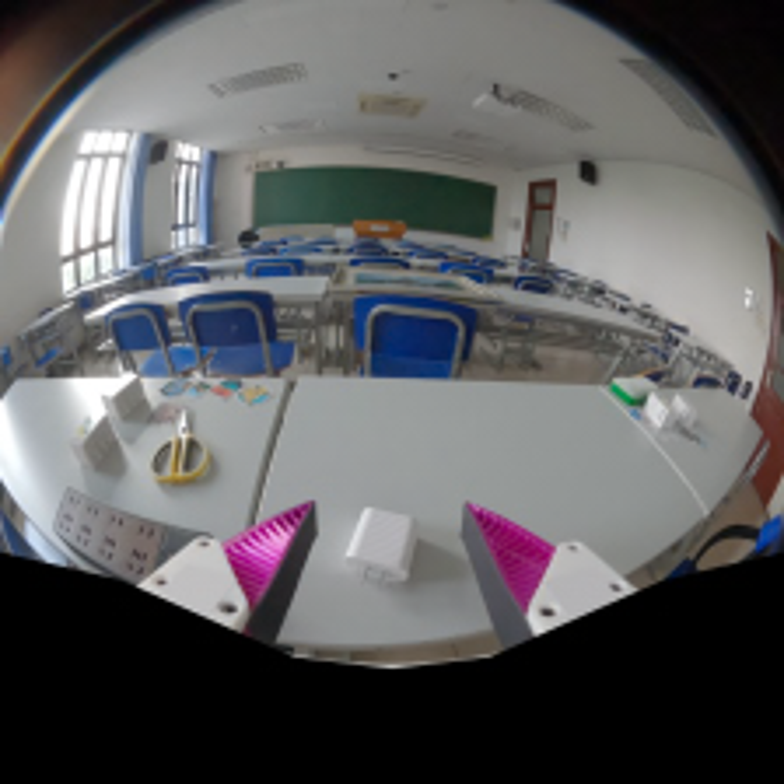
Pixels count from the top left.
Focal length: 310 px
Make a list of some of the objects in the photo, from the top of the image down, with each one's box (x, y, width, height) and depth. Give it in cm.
- blue curtain: [200, 150, 17, 95]; 411.4 cm
- black wall speaker: [581, 161, 17, 25]; 328.6 cm
- green chalkboard: [256, 168, 241, 70]; 602.3 cm
- brown door: [522, 178, 34, 84]; 514.2 cm
- blue chair: [245, 256, 59, 20]; 167.6 cm
- blue chair: [164, 266, 46, 21]; 151.2 cm
- blue chair: [178, 290, 116, 88]; 95.0 cm
- blue chair: [354, 294, 122, 84]; 93.4 cm
- yellow scissors: [150, 410, 60, 73]; 28.6 cm
- small white box: [346, 508, 70, 73]; 22.1 cm

